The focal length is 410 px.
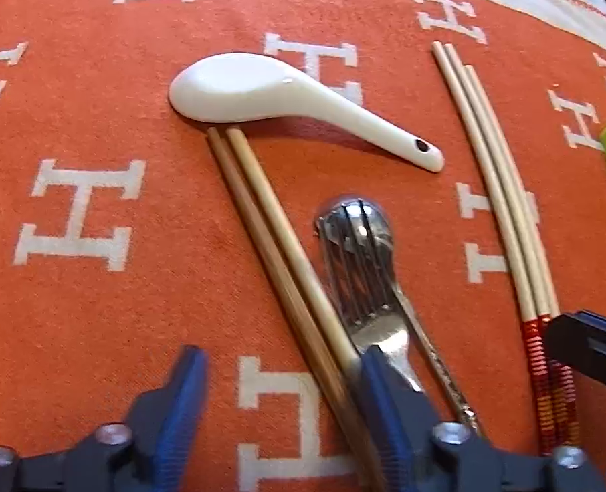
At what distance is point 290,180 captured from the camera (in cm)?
15.5

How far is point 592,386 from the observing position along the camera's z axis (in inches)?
5.68

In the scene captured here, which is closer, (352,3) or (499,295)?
(499,295)

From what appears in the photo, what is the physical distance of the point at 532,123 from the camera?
7.66 inches

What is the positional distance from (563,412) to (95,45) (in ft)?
0.878

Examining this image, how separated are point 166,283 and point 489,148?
0.152 metres

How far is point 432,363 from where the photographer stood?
0.136 meters

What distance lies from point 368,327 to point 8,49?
22.2 centimetres

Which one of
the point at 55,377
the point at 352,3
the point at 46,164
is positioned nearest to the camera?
the point at 55,377

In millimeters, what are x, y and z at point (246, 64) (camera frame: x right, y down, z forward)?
(-22, -73, 152)

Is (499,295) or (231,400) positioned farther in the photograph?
(499,295)

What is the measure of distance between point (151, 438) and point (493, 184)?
0.163 metres

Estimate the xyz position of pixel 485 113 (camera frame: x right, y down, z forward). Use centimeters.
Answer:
(9.1, -6.5, 18.3)

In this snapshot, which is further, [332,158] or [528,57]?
[528,57]

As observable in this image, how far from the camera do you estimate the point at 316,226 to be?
0.149 metres

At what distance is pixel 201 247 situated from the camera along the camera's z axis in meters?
0.140

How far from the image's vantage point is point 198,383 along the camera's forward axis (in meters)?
0.103

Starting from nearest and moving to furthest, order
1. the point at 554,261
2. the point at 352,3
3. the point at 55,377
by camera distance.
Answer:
1. the point at 55,377
2. the point at 554,261
3. the point at 352,3

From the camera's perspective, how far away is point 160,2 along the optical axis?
183 mm

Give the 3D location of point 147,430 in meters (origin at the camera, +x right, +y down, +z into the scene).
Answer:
(-0.033, 0.040, 0.078)

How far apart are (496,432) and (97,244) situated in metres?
0.163

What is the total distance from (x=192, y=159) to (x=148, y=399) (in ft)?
0.309

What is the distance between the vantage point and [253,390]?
0.412 feet
